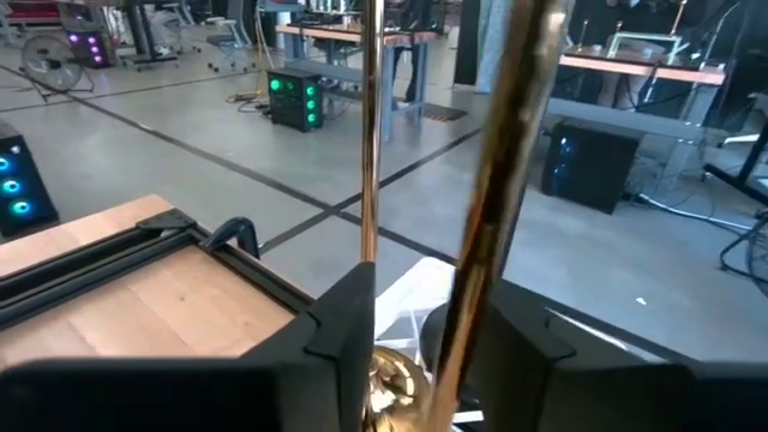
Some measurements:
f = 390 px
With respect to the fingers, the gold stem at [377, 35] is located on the left.
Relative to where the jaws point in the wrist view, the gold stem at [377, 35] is 2.6 inches up.
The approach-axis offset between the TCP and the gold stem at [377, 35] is 1.2 inches.
